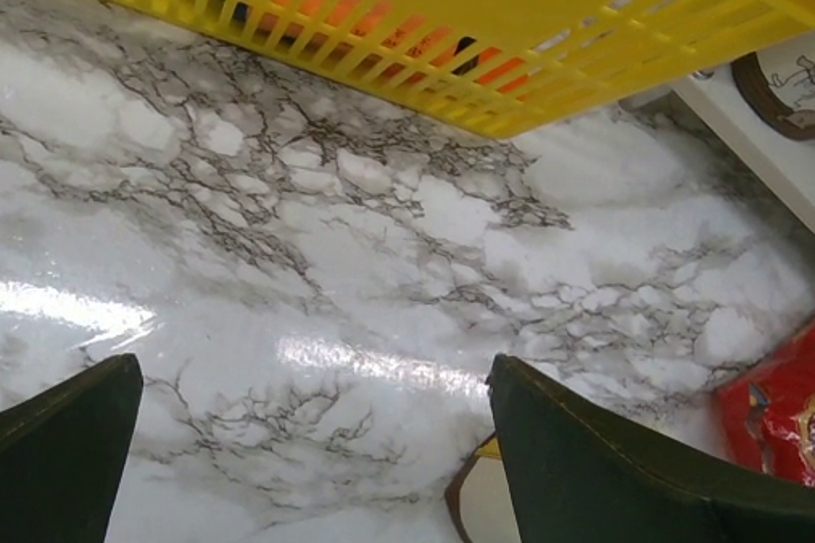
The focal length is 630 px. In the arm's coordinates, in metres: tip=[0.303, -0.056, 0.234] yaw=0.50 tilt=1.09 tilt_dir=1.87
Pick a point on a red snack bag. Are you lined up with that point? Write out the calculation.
Red snack bag: at (783, 411)
Going straight down, the gripper lands at: (190, 389)
Gap right in the picture ≈ 0.395 m
Gap up in the picture ≈ -0.017 m
Picture right, in the arm's axes = (cos(yaw), sin(yaw)) = (cos(0.50), sin(0.50)) = (0.878, 0.479)
Picture up, in the arm's axes = (-sin(yaw), cos(yaw)) = (-0.479, 0.878)
Move = gap right × picture right + gap up × picture up = 0.395 × (0.878, 0.479) + (-0.017) × (-0.479, 0.878) = (0.355, 0.174) m
New position = tip + move = (0.303, -0.056) + (0.355, 0.174) = (0.658, 0.118) m
Length of the move = √(0.355² + 0.174²) = 0.395 m
Lined up (within 0.02 m)? 0.395 ≥ 0.02, so no
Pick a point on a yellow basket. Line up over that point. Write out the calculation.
Yellow basket: at (501, 16)
Going straight down, the gripper lands at: (190, 389)
Gap right in the picture ≈ 0.116 m
Gap up in the picture ≈ 0.166 m
Picture right, in the arm's axes = (cos(yaw), sin(yaw)) = (cos(0.50), sin(0.50)) = (0.878, 0.479)
Picture up, in the arm's axes = (-sin(yaw), cos(yaw)) = (-0.479, 0.878)
Move = gap right × picture right + gap up × picture up = 0.116 × (0.878, 0.479) + 0.166 × (-0.479, 0.878) = (0.022, 0.201) m
New position = tip + move = (0.303, -0.056) + (0.022, 0.201) = (0.325, 0.145) m
Length of the move = √(0.022² + 0.201²) = 0.202 m
Lined up before the move (within 0.02 m)? 0.202 ≥ 0.02, so no
